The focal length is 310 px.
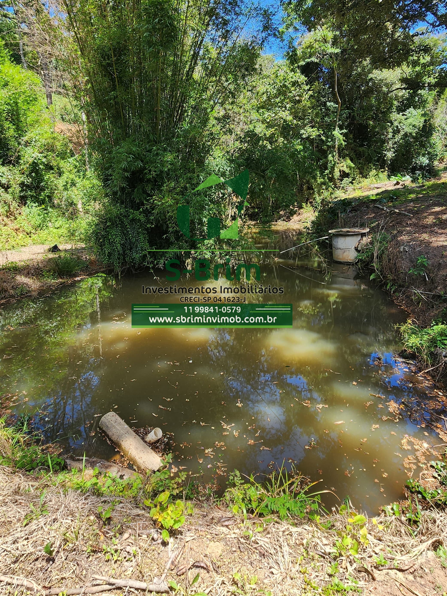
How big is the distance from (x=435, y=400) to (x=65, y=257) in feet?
18.9

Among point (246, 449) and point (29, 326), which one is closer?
point (246, 449)

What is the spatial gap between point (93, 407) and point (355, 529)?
6.76 feet

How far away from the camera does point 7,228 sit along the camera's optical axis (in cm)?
700

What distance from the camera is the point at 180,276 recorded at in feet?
20.3

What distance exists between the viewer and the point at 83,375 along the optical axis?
318 cm

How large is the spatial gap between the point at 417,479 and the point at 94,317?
12.3 ft

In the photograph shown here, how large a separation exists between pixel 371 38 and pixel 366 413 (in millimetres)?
6961

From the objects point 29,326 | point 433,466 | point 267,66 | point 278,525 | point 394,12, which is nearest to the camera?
point 278,525

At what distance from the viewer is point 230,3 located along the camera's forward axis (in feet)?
15.0

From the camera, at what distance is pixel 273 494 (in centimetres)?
203

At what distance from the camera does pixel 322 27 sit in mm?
7170

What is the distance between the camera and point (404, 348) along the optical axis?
3.64 m

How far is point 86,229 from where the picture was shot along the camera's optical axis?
5732mm

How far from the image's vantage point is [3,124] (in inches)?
273

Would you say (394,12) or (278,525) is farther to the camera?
(394,12)

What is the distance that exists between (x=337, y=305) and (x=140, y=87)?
4821mm

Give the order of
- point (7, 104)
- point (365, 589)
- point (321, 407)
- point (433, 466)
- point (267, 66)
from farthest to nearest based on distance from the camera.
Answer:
point (267, 66), point (7, 104), point (321, 407), point (433, 466), point (365, 589)

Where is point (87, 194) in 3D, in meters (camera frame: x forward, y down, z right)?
(5.07, -1.82, -2.34)

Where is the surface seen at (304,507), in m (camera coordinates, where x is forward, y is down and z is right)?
(1.92, 1.09, 0.43)

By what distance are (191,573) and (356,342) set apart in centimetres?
305

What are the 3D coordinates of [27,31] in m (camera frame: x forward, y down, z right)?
(7.53, -7.63, -5.59)

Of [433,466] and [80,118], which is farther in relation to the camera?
[80,118]
